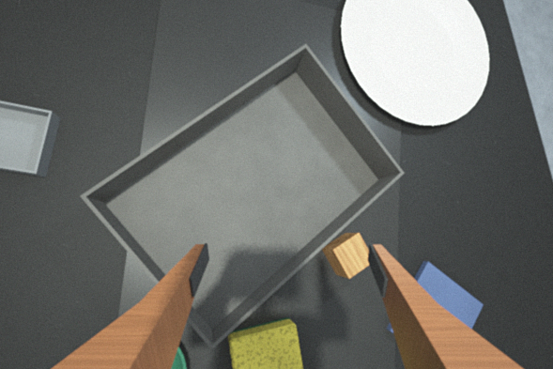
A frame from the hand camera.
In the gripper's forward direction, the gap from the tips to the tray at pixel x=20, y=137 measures 18.5 cm.
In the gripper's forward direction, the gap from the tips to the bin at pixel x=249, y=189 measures 21.1 cm.
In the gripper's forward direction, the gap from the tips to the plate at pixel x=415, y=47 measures 37.2 cm.
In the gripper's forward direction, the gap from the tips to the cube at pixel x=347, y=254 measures 16.6 cm.
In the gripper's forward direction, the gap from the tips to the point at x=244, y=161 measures 22.7 cm.
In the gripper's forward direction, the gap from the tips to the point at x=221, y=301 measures 13.9 cm.
